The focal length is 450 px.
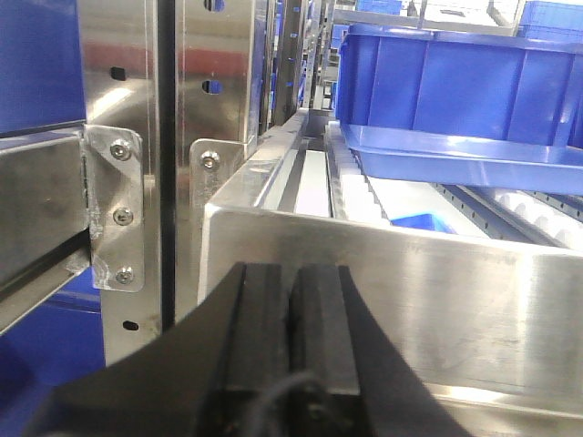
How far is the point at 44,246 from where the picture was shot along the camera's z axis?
11.31 inches

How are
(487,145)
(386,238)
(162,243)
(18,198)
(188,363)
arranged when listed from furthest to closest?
1. (487,145)
2. (162,243)
3. (18,198)
4. (386,238)
5. (188,363)

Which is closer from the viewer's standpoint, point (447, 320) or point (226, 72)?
point (447, 320)

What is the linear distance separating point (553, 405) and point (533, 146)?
50.4cm

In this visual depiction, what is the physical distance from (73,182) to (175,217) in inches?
2.83

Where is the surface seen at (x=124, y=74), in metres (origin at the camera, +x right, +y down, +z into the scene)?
(-0.099, -0.079, 0.286)

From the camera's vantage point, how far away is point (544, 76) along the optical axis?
2.163 feet

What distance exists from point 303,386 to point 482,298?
147 mm

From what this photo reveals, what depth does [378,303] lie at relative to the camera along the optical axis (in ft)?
0.653

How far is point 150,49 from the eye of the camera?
280 mm

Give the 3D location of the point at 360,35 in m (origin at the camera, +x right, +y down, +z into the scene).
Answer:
(0.118, -0.243, 0.673)

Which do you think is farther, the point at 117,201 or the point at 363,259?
the point at 117,201

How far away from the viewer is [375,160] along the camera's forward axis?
0.438m

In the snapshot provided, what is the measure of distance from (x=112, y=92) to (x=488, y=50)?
571 millimetres

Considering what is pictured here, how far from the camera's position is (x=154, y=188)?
313 mm

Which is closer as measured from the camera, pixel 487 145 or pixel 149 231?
pixel 149 231

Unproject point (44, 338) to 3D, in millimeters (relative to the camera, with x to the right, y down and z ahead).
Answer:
(-441, 261, 844)

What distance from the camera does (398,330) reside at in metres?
0.200

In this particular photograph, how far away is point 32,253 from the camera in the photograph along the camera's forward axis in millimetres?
277

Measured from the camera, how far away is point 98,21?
0.279 m

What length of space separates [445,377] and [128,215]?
223 mm

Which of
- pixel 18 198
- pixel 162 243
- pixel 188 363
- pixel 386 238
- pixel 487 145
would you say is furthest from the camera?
pixel 487 145

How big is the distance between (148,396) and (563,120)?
0.758 metres
